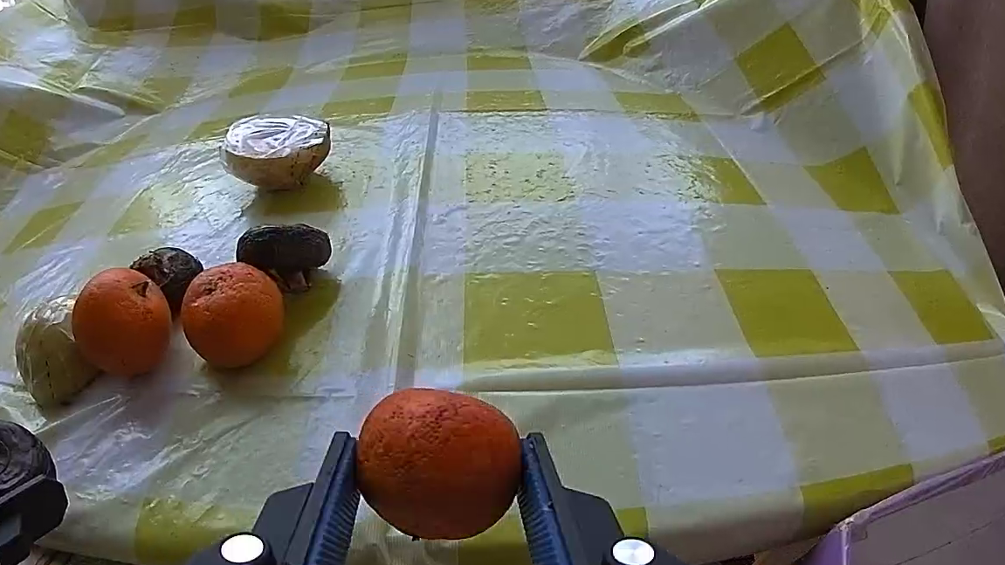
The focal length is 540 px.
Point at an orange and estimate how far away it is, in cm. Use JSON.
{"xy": [437, 457], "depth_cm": 10.5}
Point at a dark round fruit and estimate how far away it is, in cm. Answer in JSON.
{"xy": [170, 268], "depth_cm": 22.6}
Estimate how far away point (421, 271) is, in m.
0.24
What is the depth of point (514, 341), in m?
0.20
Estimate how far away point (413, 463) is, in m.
0.10
